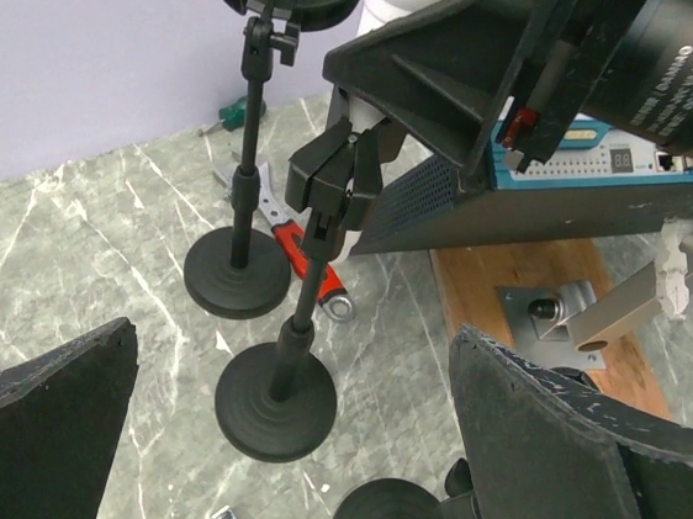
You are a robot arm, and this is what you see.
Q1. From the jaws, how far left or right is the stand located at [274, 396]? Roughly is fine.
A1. Left by 3 centimeters.

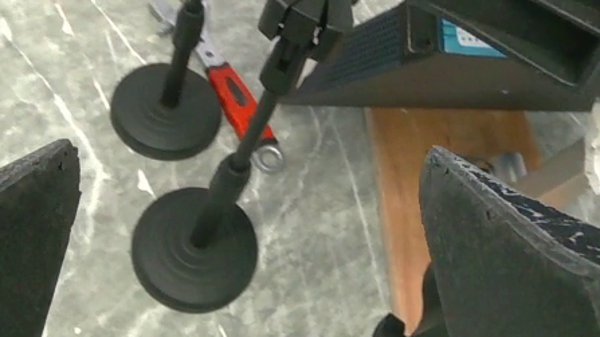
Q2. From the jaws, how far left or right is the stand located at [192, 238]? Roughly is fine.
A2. Left by 6 centimeters.

